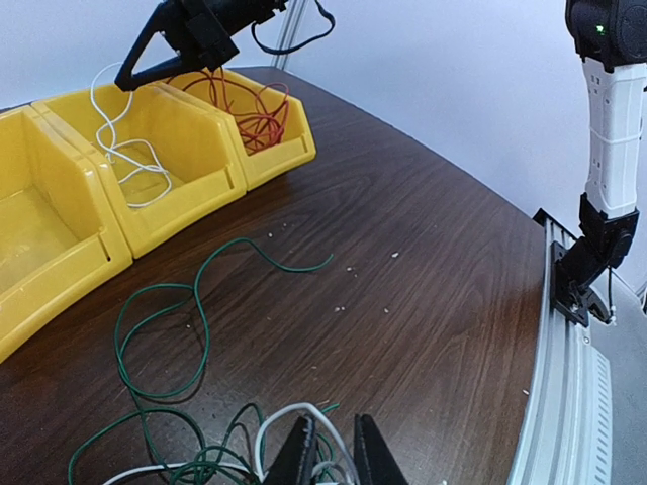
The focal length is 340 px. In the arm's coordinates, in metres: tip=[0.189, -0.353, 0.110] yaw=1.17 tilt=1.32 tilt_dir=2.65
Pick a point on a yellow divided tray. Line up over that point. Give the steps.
Yellow divided tray: pixel (57, 227)
Going straight down, the gripper lands at: (277, 484)
Gap right in the image ≈ -0.207 m
Gap up in the image ≈ 0.138 m
Image right, in the arm's axes = (cos(yaw), sin(yaw)) = (cos(1.17), sin(1.17)) = (0.390, 0.921)
Image up, in the arm's axes = (-sin(yaw), cos(yaw)) = (-0.921, 0.390)
Move = gap right × image right + gap up × image up = -0.207 × (0.390, 0.921) + 0.138 × (-0.921, 0.390) = (-0.208, -0.137) m
Goal = tip + move = (0.189, -0.353) + (-0.208, -0.137) = (-0.019, -0.490) m
Length of the move = √((-0.208)² + (-0.137)²) = 0.249 m
Lined up already (within 0.02 m)? 0.249 ≥ 0.02, so no
